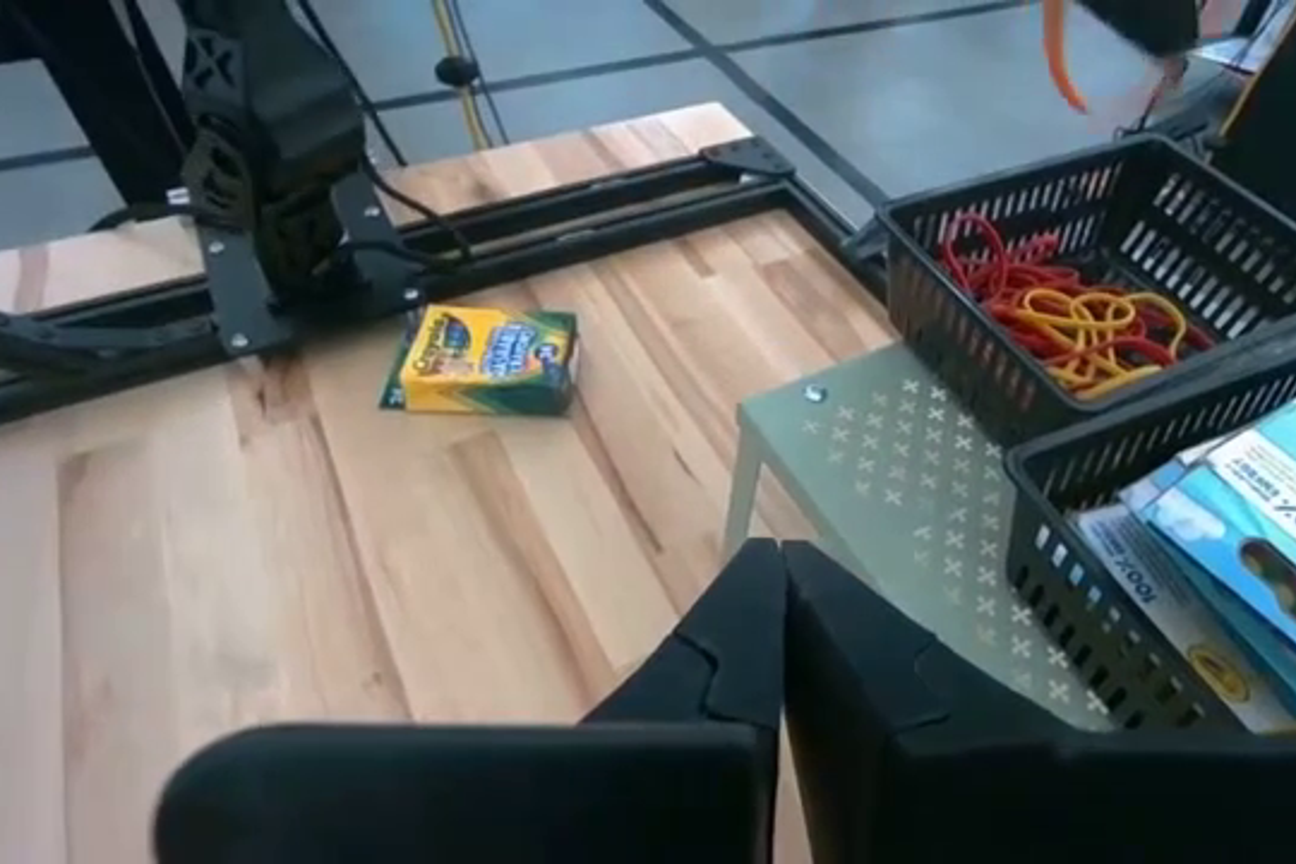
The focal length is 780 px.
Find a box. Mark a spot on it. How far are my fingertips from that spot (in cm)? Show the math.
Where the fingertips would meet: at (792, 570), depth ~ 10.9 cm
Box: at (486, 358), depth ~ 48.4 cm
Forward = object depth - fingertip depth = 48.4 - 10.9 = 37.5 cm
Right of the fingertips ~ -15.5 cm
Down from the fingertips ~ -6.8 cm
Straight-line distance = sqrt(forward**2 + right**2 + down**2) = sqrt(37.5**2 + (-15.5)**2 + (-6.8)**2) = 41.1 cm
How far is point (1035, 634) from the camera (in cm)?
23.9
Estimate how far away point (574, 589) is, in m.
0.411
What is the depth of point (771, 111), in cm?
256.7
